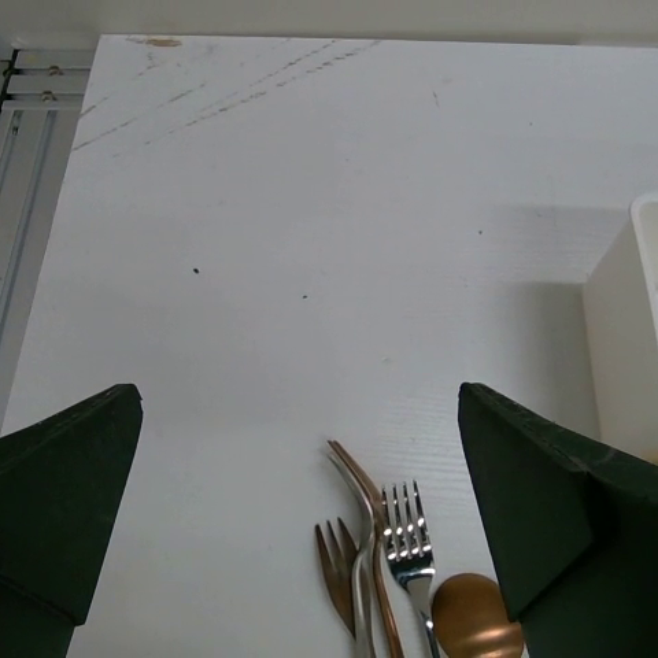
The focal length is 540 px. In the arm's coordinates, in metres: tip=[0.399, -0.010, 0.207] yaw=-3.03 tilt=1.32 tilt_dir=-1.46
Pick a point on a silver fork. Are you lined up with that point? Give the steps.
Silver fork: pixel (409, 544)
Going straight down, the gripper lands at: (306, 496)
Error right in the image ≈ 0.060 m
Error up in the image ≈ -0.029 m
Image right, in the arm's axes = (cos(yaw), sin(yaw)) = (cos(-3.03), sin(-3.03)) = (-0.994, -0.111)
Image up, in the arm's axes = (-sin(yaw), cos(yaw)) = (0.111, -0.994)
Move = error right × image right + error up × image up = 0.060 × (-0.994, -0.111) + (-0.029) × (0.111, -0.994) = (-0.063, 0.022) m
New position = tip + move = (0.399, -0.010) + (-0.063, 0.022) = (0.336, 0.012) m
Length of the move = √((-0.063)² + 0.022²) = 0.067 m
Lined up (within 0.02 m)? 0.067 ≥ 0.02, so no
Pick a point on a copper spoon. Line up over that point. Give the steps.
Copper spoon: pixel (469, 616)
Going straight down, the gripper lands at: (306, 496)
Error right in the image ≈ 0.091 m
Error up in the image ≈ -0.067 m
Image right, in the arm's axes = (cos(yaw), sin(yaw)) = (cos(-3.03), sin(-3.03)) = (-0.994, -0.111)
Image up, in the arm's axes = (-sin(yaw), cos(yaw)) = (0.111, -0.994)
Move = error right × image right + error up × image up = 0.091 × (-0.994, -0.111) + (-0.067) × (0.111, -0.994) = (-0.098, 0.056) m
New position = tip + move = (0.399, -0.010) + (-0.098, 0.056) = (0.301, 0.046) m
Length of the move = √((-0.098)² + 0.056²) = 0.113 m
Lined up to begin with (within 0.02 m)? 0.113 ≥ 0.02, so no
